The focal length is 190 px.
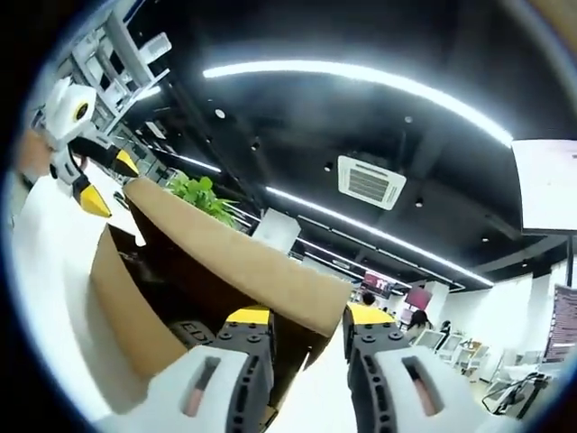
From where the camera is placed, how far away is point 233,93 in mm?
2233

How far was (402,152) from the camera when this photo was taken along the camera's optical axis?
201.5cm

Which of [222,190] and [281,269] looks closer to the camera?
[281,269]

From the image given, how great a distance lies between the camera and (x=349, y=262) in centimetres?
538.8

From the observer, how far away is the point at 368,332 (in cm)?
7.4

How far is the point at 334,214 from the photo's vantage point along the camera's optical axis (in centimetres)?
407.4

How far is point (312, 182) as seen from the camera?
11.474ft

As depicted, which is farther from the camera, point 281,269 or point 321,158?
point 321,158

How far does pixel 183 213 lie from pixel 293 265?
104 millimetres

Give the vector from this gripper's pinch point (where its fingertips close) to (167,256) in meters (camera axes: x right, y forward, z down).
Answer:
(-0.225, 0.109, 0.002)

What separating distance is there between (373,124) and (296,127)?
1.09 metres

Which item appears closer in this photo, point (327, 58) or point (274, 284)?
point (274, 284)

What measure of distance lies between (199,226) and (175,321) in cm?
11.6

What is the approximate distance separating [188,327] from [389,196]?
110.22 inches

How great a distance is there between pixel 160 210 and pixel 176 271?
138 millimetres

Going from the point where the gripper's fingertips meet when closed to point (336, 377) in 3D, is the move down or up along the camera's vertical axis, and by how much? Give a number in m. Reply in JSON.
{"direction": "down", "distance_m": 0.281}

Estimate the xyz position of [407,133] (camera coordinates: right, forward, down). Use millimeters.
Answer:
(1182, 1777, -987)

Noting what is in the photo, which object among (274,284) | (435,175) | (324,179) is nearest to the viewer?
(274,284)

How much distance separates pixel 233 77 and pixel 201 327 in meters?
2.89

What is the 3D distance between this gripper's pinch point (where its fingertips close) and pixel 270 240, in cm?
495.9

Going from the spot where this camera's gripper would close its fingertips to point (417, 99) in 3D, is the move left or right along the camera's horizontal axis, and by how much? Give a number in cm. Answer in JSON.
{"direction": "right", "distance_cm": 113.2}

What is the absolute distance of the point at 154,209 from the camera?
133 millimetres

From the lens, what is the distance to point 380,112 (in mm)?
1717

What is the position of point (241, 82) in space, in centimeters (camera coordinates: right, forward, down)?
(-86.8, 201.7, -191.1)

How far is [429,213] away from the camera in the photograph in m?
2.62

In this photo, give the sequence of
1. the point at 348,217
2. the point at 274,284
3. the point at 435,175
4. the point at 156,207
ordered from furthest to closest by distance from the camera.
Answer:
the point at 348,217
the point at 435,175
the point at 156,207
the point at 274,284

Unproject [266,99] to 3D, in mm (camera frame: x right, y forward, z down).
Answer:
(-509, 2182, -1648)
